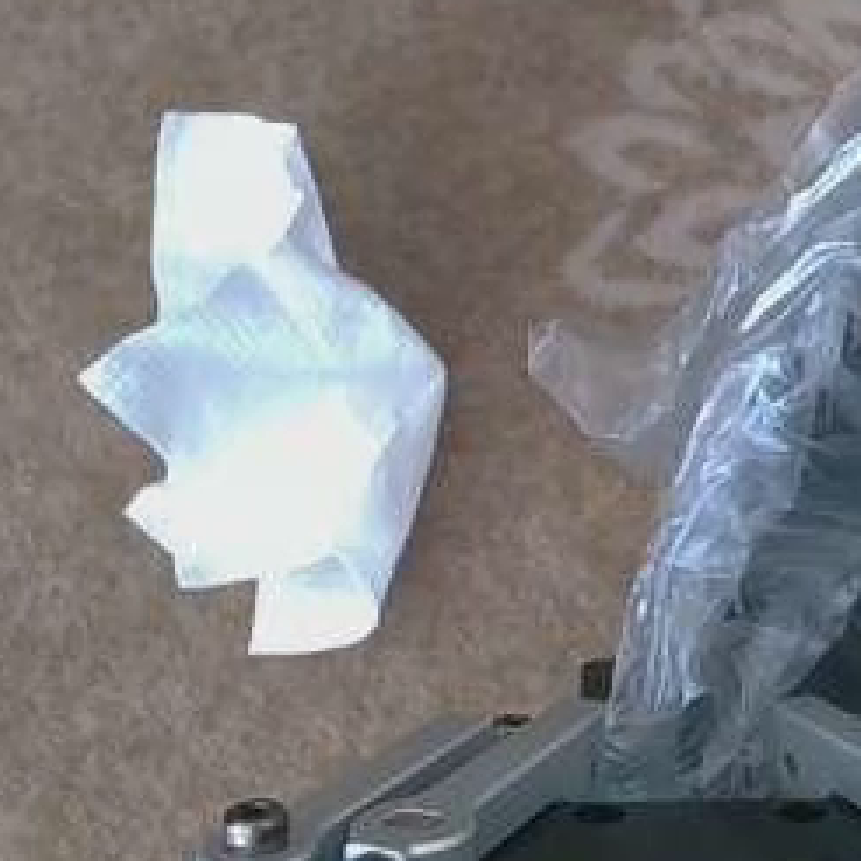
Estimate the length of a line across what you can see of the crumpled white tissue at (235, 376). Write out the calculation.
Real size ~ 11.2 cm
Edge pixels: (122, 340), (435, 441)
Size in the image = sqrt((435 - 122)**2 + (441 - 340)**2) = 329 px
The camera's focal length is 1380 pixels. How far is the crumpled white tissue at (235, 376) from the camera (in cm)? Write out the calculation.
Depth = focal length * real size / size in the image = 1380 * 11.2 / 329 = 47.0 cm
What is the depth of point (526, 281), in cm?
52.5
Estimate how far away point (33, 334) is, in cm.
50.6
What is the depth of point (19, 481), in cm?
48.3
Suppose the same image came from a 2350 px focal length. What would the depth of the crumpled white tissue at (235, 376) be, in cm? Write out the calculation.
Depth = focal length * real size / size in the image = 2350 * 11.2 / 329 = 80.0 cm
